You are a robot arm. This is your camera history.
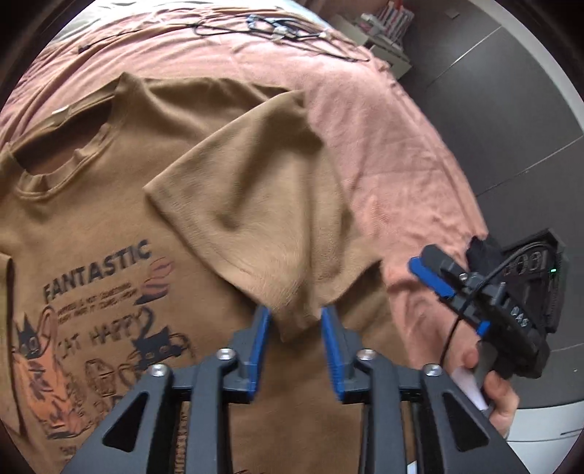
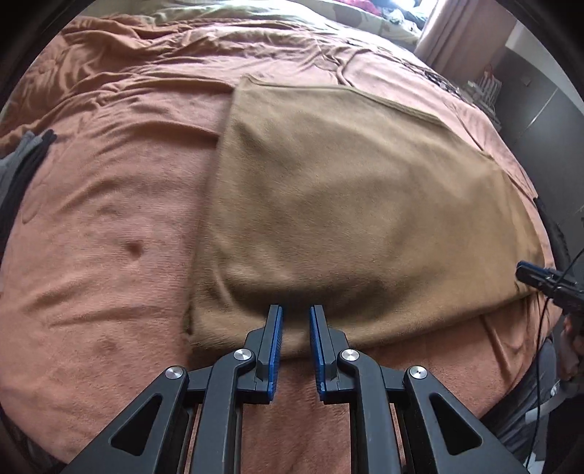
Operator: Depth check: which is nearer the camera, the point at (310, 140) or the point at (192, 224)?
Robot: point at (192, 224)
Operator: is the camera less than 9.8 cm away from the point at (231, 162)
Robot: No
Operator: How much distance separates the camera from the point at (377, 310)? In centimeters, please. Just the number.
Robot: 13.2
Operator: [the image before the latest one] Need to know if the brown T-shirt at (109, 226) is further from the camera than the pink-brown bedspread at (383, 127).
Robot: No
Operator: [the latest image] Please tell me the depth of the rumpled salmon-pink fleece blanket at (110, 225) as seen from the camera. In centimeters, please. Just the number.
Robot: 12.7
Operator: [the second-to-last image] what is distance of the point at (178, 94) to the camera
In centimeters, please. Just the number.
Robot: 15.7
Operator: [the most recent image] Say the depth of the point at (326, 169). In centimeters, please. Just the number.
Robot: 17.0
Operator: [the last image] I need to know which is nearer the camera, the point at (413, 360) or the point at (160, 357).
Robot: point at (160, 357)
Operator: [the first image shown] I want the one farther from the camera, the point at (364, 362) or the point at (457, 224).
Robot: point at (457, 224)
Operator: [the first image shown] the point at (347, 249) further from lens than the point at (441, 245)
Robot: No
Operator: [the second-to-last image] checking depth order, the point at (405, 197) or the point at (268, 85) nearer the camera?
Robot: point at (268, 85)
